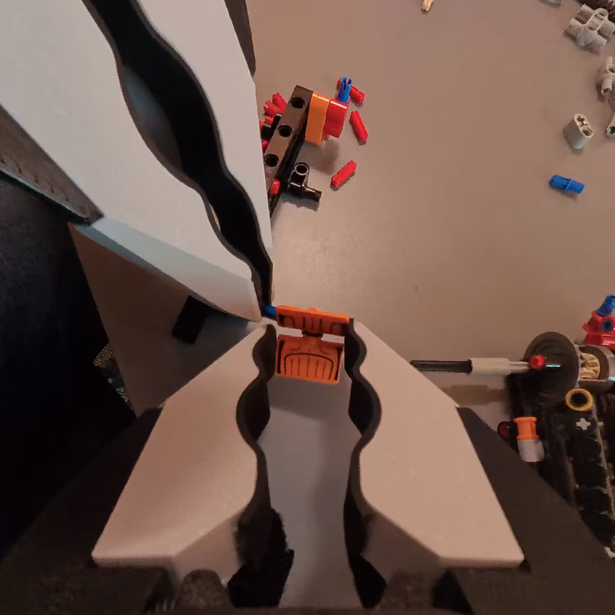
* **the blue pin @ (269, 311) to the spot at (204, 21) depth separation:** 4 cm
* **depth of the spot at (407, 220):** 20 cm
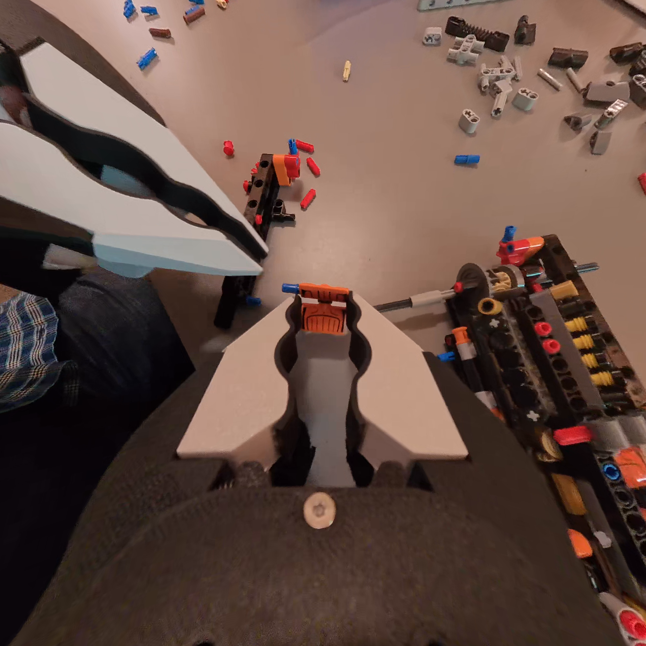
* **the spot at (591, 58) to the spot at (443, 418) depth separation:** 14 cm
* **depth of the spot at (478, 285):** 14 cm
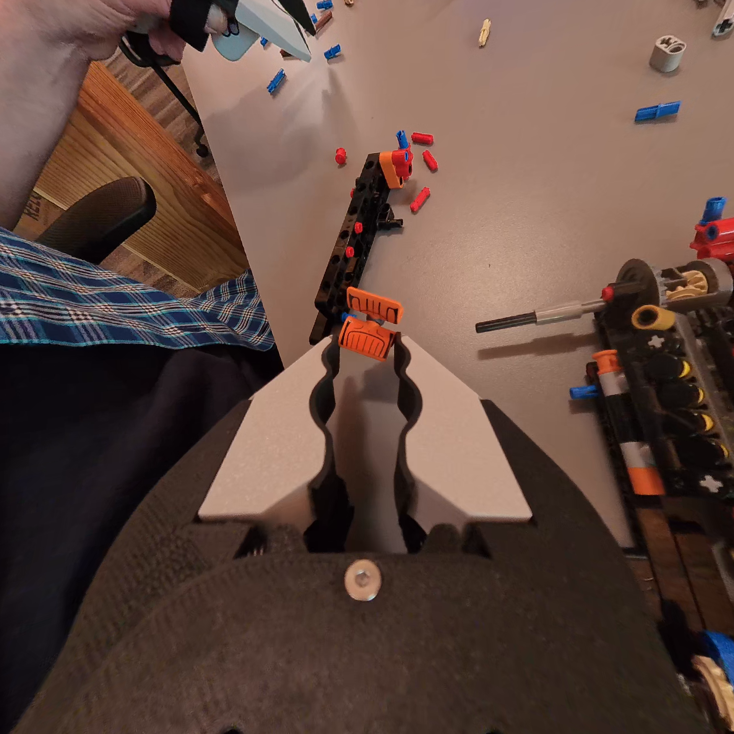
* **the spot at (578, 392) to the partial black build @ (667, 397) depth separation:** 3 cm
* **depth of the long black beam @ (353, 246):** 17 cm
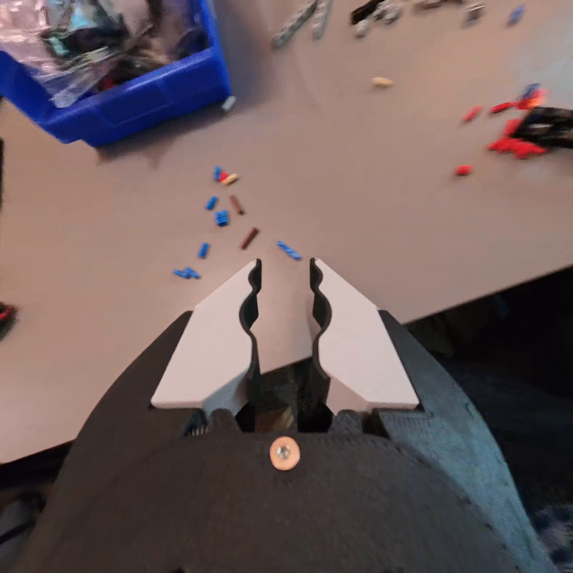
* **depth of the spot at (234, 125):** 27 cm
